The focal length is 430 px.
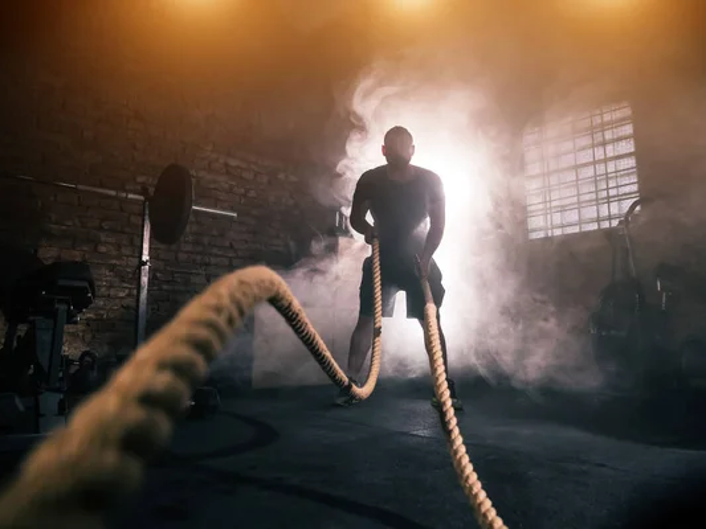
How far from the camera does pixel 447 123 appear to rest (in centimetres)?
719

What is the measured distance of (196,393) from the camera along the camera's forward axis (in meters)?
2.97

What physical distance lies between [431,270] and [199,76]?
4.11m

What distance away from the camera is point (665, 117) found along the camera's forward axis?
6047 millimetres

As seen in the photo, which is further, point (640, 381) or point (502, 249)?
point (502, 249)

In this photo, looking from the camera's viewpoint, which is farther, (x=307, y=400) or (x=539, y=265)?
(x=539, y=265)

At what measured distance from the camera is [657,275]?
18.3 ft

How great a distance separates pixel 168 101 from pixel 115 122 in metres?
0.72

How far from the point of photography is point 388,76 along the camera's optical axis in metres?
6.85

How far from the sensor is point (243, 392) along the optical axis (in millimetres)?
4473

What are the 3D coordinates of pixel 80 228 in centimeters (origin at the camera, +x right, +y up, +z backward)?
(-280, 37, -435)

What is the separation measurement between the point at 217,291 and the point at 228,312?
0.05 m

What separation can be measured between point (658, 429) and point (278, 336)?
3508 millimetres

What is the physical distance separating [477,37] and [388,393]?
5.67 meters

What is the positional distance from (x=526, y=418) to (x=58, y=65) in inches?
214

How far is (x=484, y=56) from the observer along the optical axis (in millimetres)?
7234

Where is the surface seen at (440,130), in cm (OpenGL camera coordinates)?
(145, 224, -718)

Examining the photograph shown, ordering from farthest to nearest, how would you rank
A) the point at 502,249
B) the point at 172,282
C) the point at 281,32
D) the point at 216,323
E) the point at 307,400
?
1. the point at 502,249
2. the point at 281,32
3. the point at 172,282
4. the point at 307,400
5. the point at 216,323

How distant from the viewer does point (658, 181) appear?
6069 mm

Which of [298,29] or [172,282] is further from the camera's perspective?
[298,29]

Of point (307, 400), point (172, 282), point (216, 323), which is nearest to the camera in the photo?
point (216, 323)

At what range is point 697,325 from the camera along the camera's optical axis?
5.34 metres

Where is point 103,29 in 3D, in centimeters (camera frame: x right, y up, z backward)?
(-274, 258, -467)
